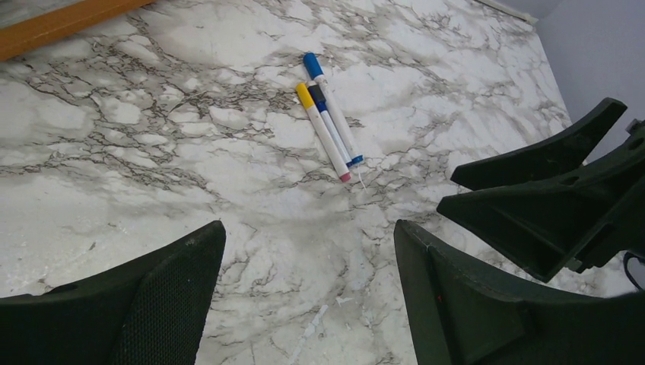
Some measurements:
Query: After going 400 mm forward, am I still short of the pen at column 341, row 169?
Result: no
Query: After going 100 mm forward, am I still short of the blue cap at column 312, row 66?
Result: yes
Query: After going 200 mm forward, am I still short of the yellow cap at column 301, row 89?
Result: yes
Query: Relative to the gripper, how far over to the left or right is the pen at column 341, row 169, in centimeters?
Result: 2.7 cm right.
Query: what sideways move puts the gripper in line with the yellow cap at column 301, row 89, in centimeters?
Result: Roughly 1.8 cm left.
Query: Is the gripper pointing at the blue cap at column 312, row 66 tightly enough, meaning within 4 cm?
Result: no
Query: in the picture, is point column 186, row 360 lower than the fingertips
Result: Yes.
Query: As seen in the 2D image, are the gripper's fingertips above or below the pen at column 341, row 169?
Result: The gripper's fingertips appear below the pen at column 341, row 169 in the 2D image.
